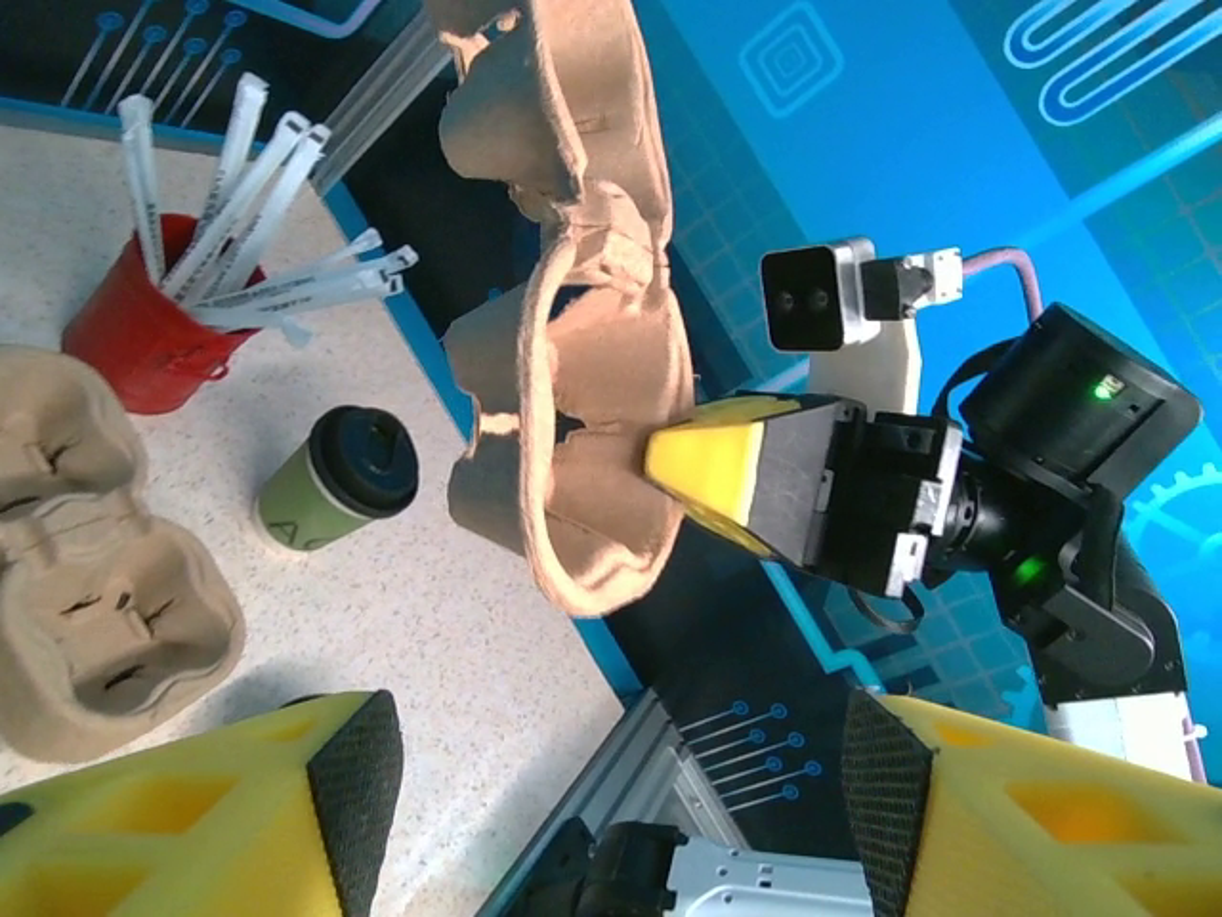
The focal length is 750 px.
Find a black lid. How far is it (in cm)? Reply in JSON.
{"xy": [363, 453], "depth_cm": 52.4}
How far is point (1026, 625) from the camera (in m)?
0.320
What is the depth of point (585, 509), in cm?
25.2
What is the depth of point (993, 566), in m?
0.337
